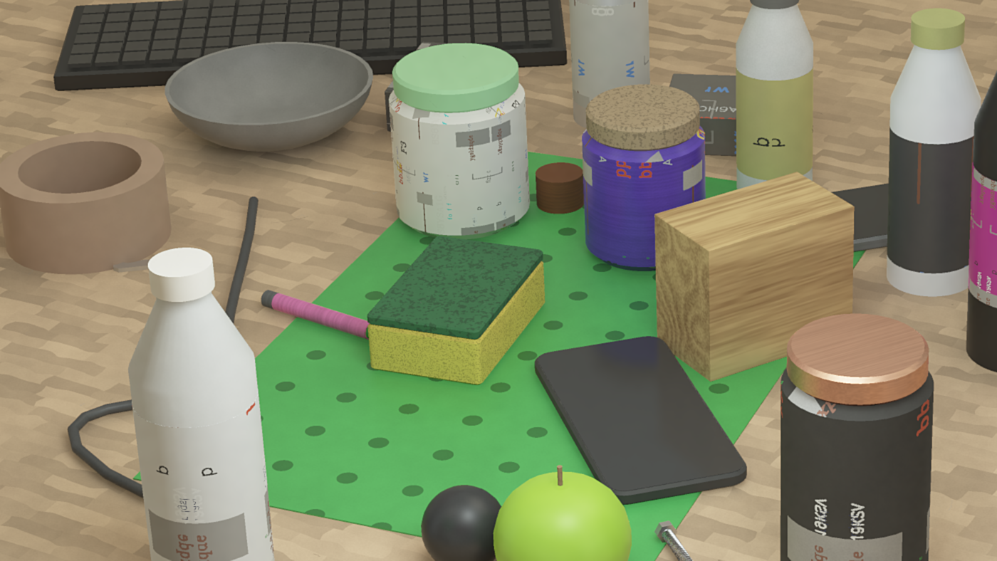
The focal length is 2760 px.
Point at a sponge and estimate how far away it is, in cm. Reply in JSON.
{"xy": [456, 310], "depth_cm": 153.7}
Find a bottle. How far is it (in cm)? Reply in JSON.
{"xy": [198, 421], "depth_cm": 129.4}
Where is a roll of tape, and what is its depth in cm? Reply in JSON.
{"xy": [84, 219], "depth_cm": 166.2}
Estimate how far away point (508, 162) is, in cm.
167.7
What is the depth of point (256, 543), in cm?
134.0
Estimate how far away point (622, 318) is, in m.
1.594
